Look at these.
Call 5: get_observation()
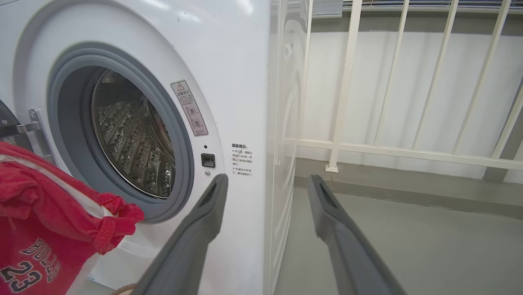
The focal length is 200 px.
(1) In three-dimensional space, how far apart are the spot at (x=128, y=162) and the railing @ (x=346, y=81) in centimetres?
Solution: The actual distance between the spot at (x=128, y=162) and the railing @ (x=346, y=81) is close to 104.6 centimeters.
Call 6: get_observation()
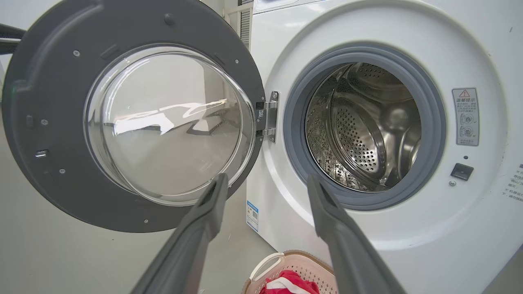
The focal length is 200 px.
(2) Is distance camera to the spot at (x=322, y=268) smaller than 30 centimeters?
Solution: no
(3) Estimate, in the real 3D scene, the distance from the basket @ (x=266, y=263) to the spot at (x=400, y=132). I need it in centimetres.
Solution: The vector from the basket @ (x=266, y=263) to the spot at (x=400, y=132) has a length of 59.2 centimeters.
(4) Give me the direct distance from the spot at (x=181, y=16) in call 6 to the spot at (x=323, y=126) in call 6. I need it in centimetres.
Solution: As the crow flies, the spot at (x=181, y=16) in call 6 to the spot at (x=323, y=126) in call 6 is 62.6 centimeters.
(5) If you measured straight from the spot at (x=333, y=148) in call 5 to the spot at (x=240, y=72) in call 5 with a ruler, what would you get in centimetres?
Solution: The real-world distance between the spot at (x=333, y=148) in call 5 and the spot at (x=240, y=72) in call 5 is approximately 106.8 centimeters.
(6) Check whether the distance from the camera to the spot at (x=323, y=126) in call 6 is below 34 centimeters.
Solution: no
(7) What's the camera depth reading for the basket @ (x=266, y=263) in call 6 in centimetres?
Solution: The picture puts the basket @ (x=266, y=263) in call 6 at a depth of 50.3 centimeters.
